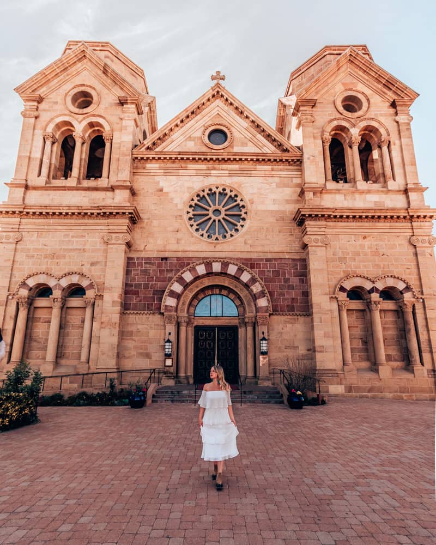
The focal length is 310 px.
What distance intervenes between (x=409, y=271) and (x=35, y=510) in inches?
720

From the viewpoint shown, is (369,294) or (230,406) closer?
(230,406)

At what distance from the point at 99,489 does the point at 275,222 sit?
50.4ft

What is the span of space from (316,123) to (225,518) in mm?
20470

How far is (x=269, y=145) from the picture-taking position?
64.4ft

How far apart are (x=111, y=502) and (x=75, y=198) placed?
1657 centimetres

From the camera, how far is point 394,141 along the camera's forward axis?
19141 mm

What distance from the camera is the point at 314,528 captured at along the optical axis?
4.38 meters

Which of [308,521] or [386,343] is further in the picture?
[386,343]

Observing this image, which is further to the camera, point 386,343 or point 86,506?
point 386,343

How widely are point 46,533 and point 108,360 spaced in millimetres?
11563

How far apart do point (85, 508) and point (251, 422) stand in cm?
650

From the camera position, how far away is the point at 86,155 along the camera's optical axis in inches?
776

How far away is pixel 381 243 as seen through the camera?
56.7ft

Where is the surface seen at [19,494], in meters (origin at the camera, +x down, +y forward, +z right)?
(3.80, 5.35, -3.41)

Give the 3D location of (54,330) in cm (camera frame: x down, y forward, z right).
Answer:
(297, 1599, -836)

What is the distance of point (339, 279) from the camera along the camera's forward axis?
1680cm

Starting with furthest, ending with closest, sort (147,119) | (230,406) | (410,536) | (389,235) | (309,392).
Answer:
(147,119) > (389,235) > (309,392) > (230,406) > (410,536)

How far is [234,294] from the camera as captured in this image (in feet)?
58.5

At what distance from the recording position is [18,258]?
1697cm

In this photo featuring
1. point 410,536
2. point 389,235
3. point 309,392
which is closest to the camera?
point 410,536

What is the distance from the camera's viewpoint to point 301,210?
55.8ft

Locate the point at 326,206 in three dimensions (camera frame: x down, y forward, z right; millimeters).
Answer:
(-3793, 17875, 6228)
